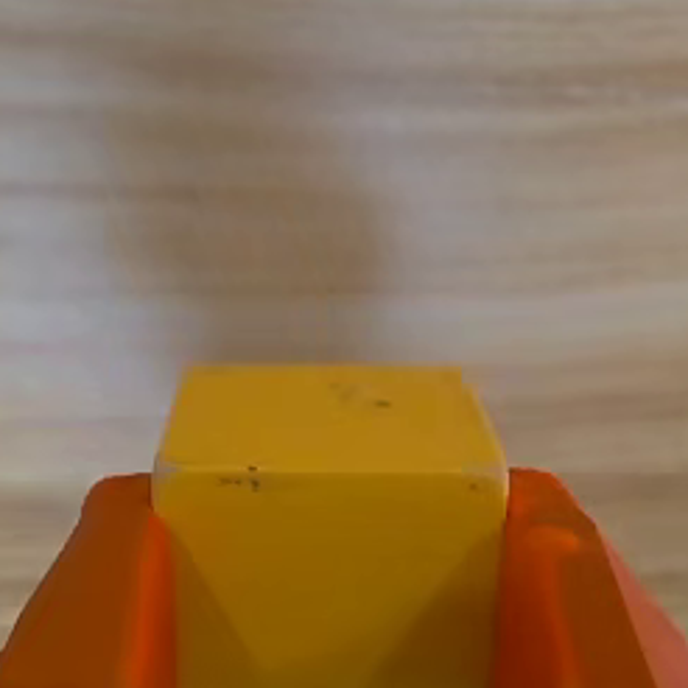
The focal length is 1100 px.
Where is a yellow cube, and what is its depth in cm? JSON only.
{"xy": [328, 499], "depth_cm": 13.1}
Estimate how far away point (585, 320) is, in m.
0.207
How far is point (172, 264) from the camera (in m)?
0.195
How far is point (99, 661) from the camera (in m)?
0.110
